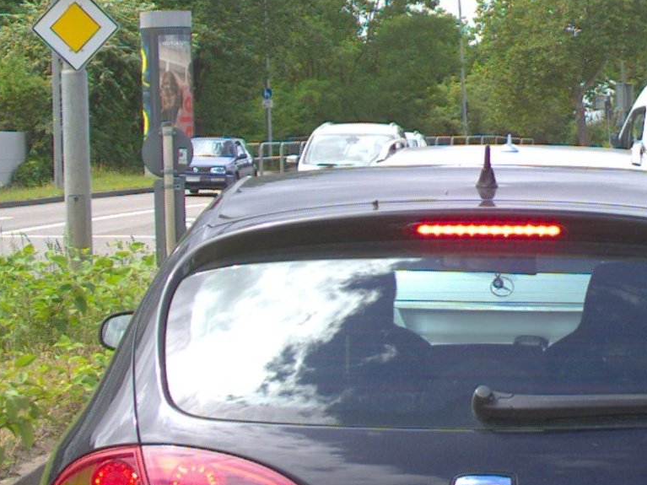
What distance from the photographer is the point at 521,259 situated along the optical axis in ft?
17.1

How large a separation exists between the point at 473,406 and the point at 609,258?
0.44m

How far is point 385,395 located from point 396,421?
0.97 feet

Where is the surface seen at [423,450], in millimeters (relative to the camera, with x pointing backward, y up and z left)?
(-4955, -355, -172)

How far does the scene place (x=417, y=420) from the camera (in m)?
5.32

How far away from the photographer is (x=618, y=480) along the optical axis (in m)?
4.87

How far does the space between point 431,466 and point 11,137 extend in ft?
249

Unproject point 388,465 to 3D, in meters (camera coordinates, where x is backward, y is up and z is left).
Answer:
(-4.94, -0.38, -0.11)

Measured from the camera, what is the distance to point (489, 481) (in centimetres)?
484

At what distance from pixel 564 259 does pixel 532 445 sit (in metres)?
0.50

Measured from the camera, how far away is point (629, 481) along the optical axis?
4909 mm

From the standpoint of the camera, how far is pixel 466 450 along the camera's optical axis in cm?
499

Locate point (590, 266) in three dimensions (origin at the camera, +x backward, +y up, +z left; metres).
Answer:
(-4.98, -0.04, -0.46)

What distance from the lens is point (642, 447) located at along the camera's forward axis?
483 cm

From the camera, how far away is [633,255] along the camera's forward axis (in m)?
5.00

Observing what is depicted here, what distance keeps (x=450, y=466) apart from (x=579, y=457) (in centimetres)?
22

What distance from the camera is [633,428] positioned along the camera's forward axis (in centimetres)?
503
